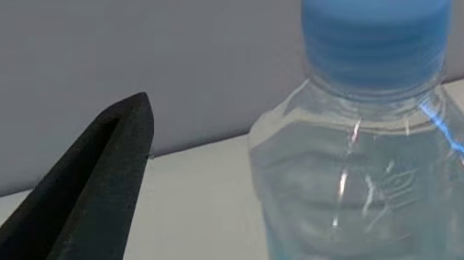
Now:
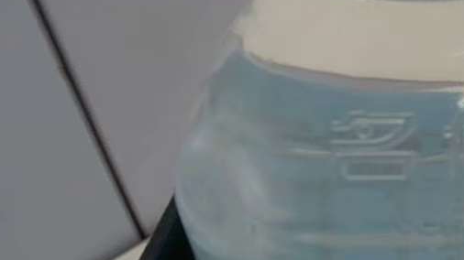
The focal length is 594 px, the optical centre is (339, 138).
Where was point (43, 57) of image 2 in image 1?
out of view
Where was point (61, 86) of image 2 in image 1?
out of view
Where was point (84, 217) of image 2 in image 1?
out of view
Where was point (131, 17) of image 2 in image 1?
out of view
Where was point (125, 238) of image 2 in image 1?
out of view
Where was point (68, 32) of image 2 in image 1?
out of view
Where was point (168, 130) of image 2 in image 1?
out of view
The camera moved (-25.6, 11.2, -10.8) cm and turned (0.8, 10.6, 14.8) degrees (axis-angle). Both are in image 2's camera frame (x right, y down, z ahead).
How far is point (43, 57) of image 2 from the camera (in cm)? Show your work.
Same point in image 1: out of view, so can't triangulate
Depth ≈ 24.1 cm
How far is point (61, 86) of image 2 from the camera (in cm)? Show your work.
Same point in image 1: out of view, so can't triangulate
Depth ≈ 25.2 cm
